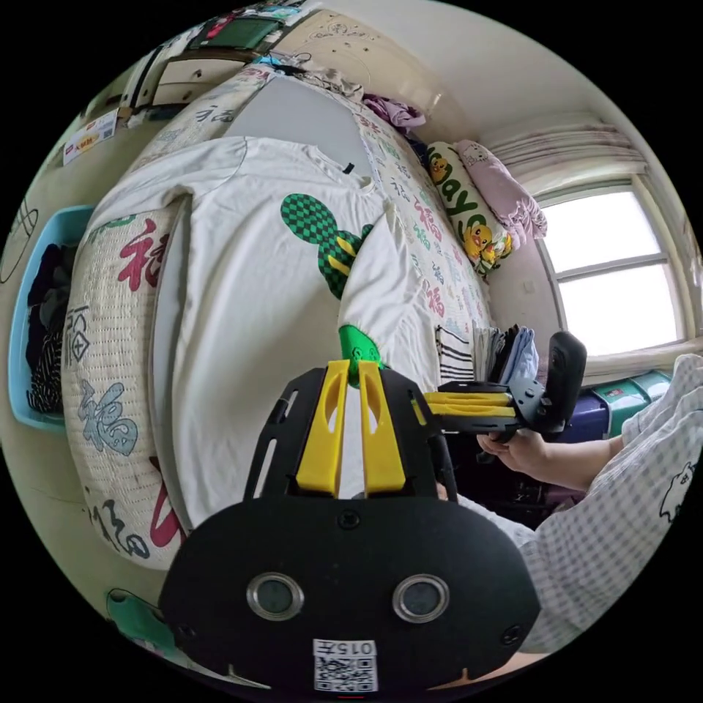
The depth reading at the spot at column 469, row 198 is 31.3 inches.
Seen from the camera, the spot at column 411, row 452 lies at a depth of 2.7 inches.
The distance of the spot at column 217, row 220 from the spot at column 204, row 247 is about 1.9 inches.
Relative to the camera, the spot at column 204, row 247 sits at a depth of 6.9 inches.
